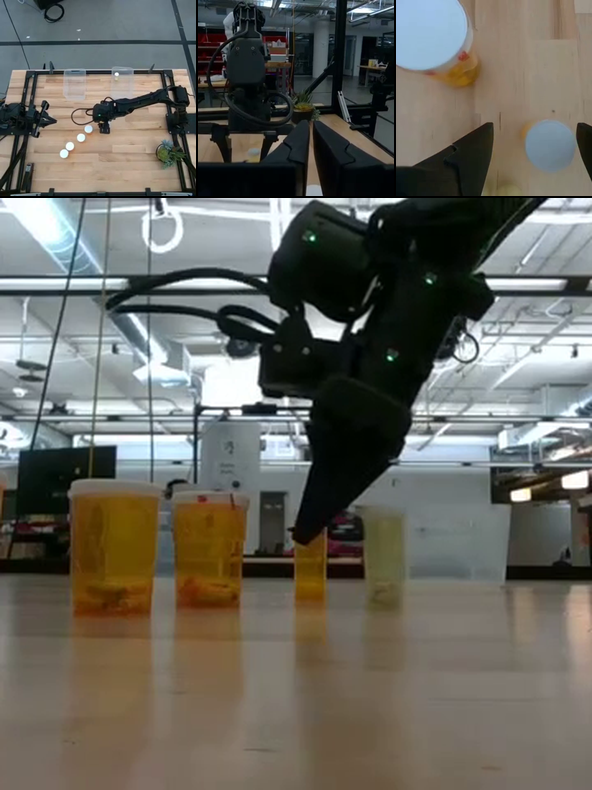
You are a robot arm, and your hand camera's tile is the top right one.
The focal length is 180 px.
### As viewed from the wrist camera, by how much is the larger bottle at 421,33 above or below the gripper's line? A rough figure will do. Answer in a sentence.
Move 2 inches up.

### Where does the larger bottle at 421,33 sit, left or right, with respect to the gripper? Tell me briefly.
Easy: left.

